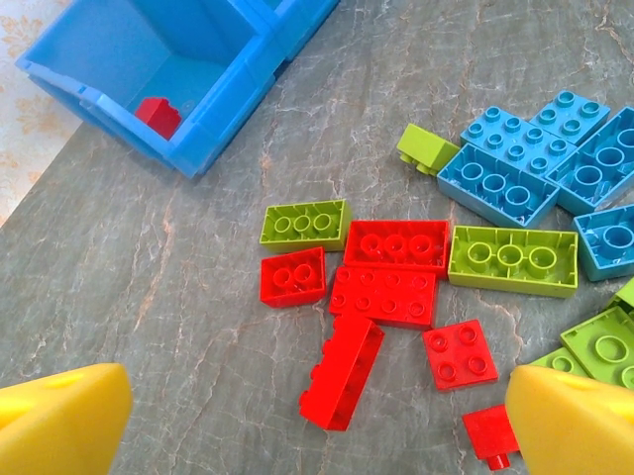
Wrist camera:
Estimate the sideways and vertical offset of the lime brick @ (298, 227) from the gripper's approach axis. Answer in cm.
1 cm left and 5 cm down
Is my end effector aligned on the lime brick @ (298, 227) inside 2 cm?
no
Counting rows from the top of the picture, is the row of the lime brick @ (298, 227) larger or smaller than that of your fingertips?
smaller
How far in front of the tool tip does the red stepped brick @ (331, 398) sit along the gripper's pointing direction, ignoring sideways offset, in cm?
8 cm
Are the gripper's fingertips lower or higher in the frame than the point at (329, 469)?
higher
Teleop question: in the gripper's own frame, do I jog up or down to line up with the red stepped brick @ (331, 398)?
down
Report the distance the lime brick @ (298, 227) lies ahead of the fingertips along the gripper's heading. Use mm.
194 mm
